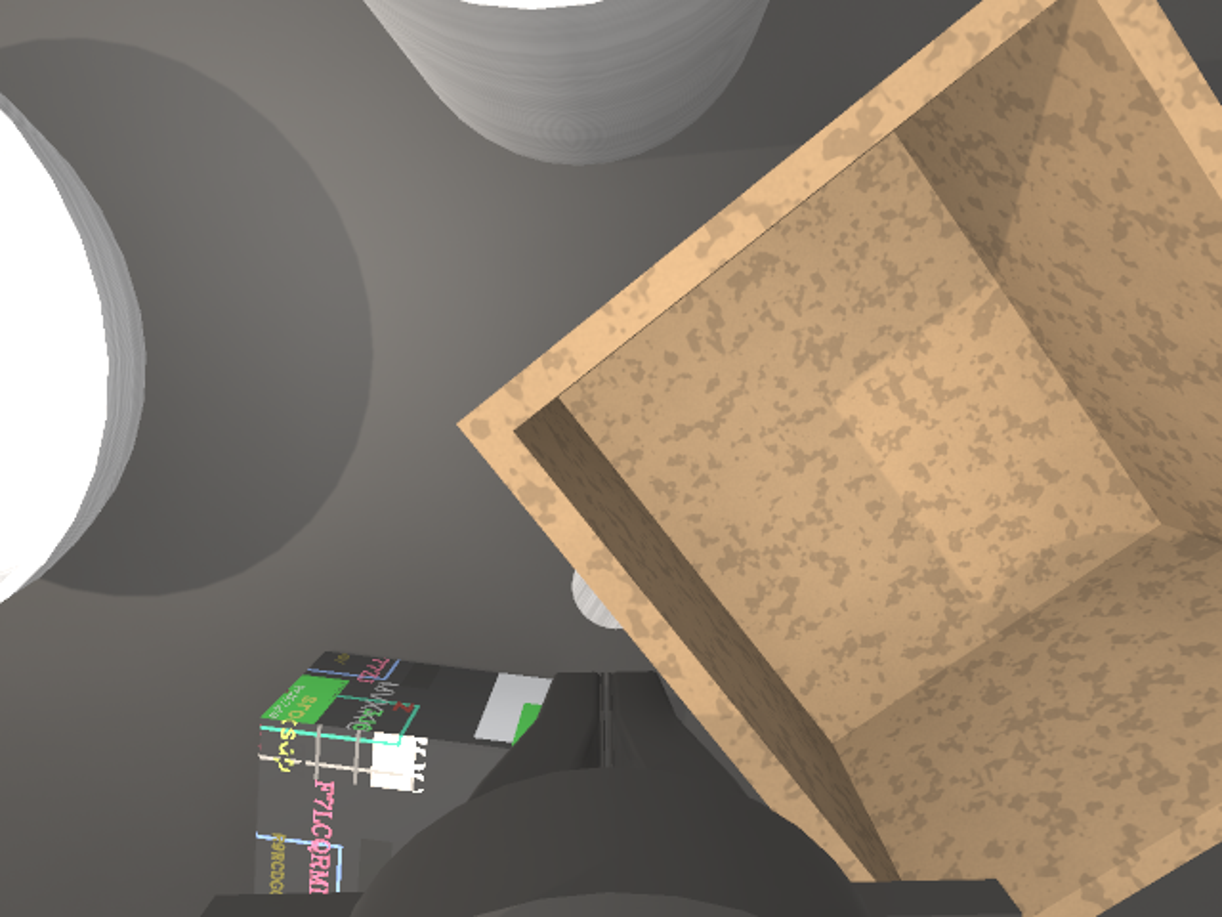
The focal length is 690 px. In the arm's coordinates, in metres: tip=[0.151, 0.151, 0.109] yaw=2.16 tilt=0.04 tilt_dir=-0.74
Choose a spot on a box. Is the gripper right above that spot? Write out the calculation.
Box: at (375, 763)
Where the gripper would land: (613, 608)
Error right in the image ≈ -0.053 m
Error up in the image ≈ -0.024 m
Image right, in the arm's axes = (cos(yaw), sin(yaw)) = (cos(2.16), sin(2.16)) = (-0.556, 0.831)
Image up, in the arm's axes = (-sin(yaw), cos(yaw)) = (-0.831, -0.556)
Move = error right × image right + error up × image up = -0.053 × (-0.556, 0.831) + (-0.024) × (-0.831, -0.556) = (0.049, -0.031) m
Goal = tip + move = (0.151, 0.151) + (0.049, -0.031) = (0.200, 0.120) m
Distance to move = √(0.049² + (-0.031)²) = 0.058 m
Lined up (within 0.02 m)? 0.058 ≥ 0.02, so no
